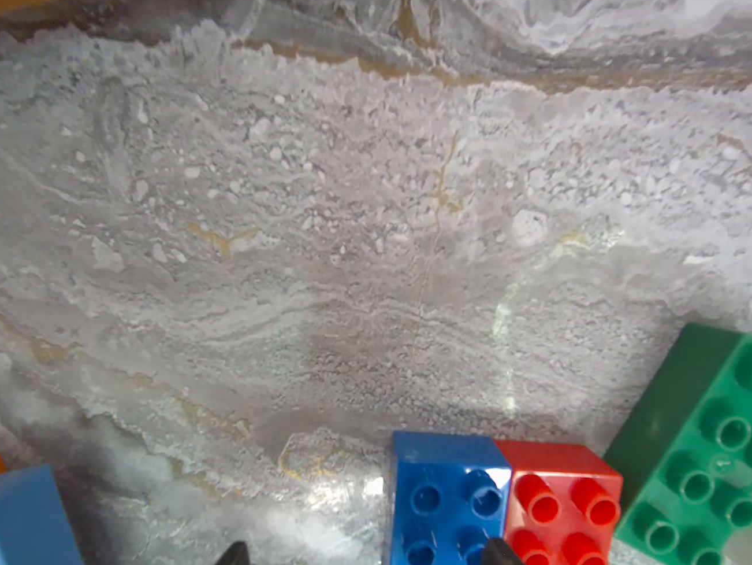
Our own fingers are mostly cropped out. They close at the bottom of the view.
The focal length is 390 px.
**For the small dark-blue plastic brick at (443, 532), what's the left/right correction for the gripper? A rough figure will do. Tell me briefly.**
I'd say 2 cm to the right.

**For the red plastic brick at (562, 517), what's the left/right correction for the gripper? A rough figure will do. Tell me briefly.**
I'd say 5 cm to the right.

